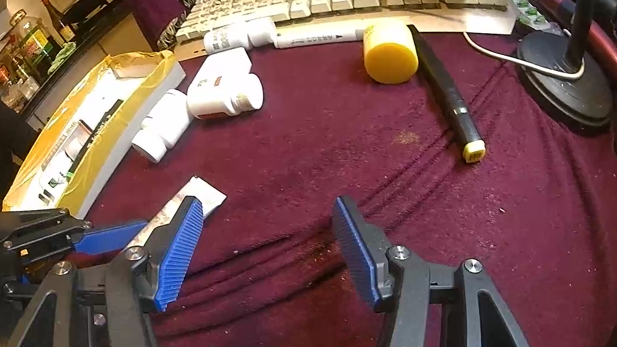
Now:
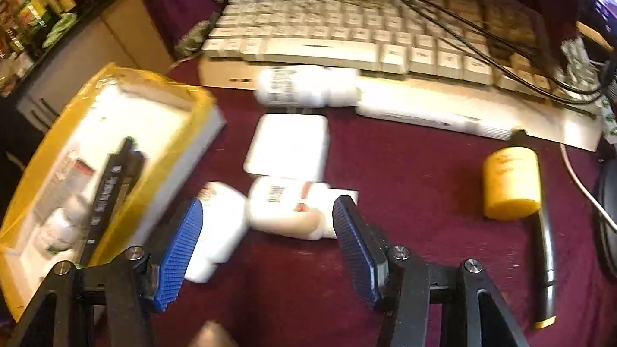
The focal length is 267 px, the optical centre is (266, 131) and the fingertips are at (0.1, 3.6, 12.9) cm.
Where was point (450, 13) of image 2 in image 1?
out of view
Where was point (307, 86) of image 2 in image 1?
[236, 35]
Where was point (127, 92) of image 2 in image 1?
[121, 78]
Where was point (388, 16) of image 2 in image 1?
out of view
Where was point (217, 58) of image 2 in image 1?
[185, 41]
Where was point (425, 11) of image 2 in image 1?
out of view
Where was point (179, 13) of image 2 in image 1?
[158, 15]
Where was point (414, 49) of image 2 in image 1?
out of view
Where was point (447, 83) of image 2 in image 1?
[345, 14]
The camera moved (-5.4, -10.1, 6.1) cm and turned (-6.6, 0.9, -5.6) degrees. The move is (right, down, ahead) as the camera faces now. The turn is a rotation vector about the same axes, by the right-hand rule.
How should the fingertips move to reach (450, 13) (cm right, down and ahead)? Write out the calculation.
Same point in image 1: out of view, so can't triangulate
Estimated depth ~ 17.7 cm
Right of the camera ~ 16.3 cm
Down from the camera ~ -10.5 cm
From the fingertips = (right, down, depth) - fingertips = (16.3, -10.5, 17.7) - (0.1, 3.6, 12.9) = (16.2, -14.1, 4.8) cm
Would the fingertips close on that exact spot? no
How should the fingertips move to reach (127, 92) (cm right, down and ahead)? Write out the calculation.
Same point in image 1: (121, 78)
Lens distortion: too large to triangulate
Estimated depth ~ 29.7 cm
Right of the camera ~ -17.2 cm
Down from the camera ~ -4.9 cm
From the fingertips = (right, down, depth) - fingertips = (-17.2, -4.9, 29.7) - (0.1, 3.6, 12.9) = (-17.3, -8.5, 16.8) cm
Would the fingertips close on that exact spot? no
